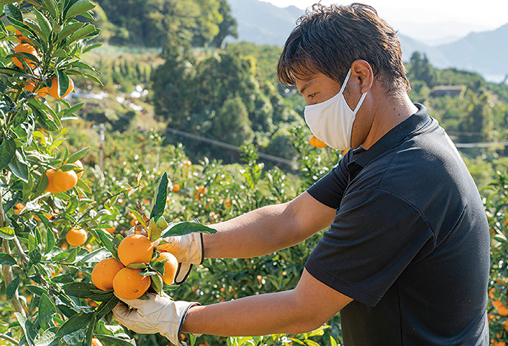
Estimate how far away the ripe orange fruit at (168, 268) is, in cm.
87.5
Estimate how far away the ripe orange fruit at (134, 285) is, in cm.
78.7
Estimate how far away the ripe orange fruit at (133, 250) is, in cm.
78.9
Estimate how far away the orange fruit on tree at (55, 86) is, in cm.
94.9
